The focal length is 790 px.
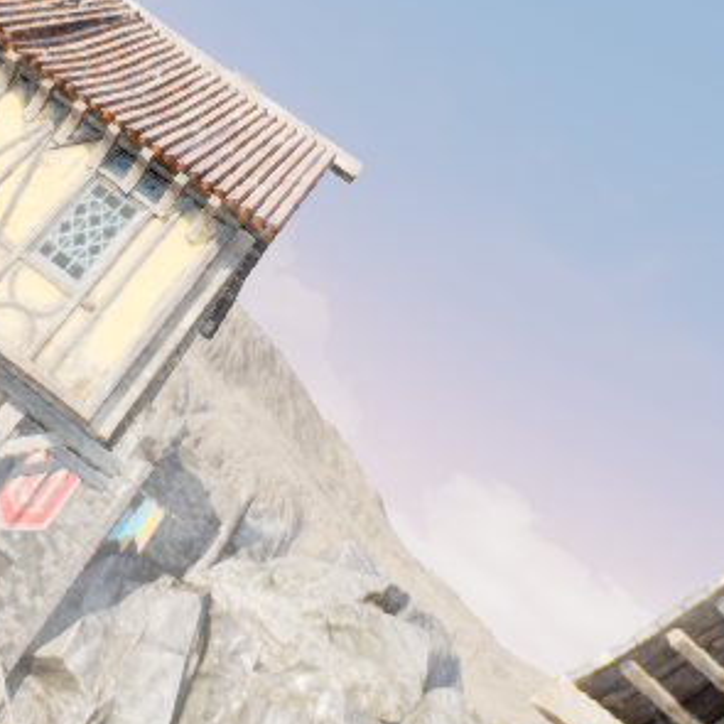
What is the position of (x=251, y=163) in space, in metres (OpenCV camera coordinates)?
(-1.50, -2.72, 10.37)

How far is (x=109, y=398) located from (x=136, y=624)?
3796cm

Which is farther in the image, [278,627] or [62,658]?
[278,627]

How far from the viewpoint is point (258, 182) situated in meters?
9.97

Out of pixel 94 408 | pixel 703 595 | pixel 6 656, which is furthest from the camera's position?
pixel 6 656

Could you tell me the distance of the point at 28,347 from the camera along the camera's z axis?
27.2ft

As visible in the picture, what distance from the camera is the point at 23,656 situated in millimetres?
40274

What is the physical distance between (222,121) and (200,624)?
3786cm

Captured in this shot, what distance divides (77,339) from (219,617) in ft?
130

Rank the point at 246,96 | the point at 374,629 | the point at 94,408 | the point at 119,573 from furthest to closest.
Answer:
1. the point at 374,629
2. the point at 119,573
3. the point at 246,96
4. the point at 94,408

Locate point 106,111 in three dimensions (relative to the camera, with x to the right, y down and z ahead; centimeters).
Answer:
(-305, -299, 871)

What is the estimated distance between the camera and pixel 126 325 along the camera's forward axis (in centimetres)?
875

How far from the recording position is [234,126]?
1119 centimetres

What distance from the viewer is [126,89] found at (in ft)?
32.5

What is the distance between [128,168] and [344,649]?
4002cm

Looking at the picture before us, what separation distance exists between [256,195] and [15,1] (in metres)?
4.53

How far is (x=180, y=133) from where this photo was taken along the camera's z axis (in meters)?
9.64

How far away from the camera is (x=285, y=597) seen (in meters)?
45.9

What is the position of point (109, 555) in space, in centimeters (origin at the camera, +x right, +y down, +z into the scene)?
(-1434, 1059, 4488)

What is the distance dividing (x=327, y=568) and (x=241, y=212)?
44.1 metres

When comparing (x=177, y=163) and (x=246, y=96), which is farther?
(x=246, y=96)

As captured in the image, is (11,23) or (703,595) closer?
(703,595)

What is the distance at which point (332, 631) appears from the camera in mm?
46125
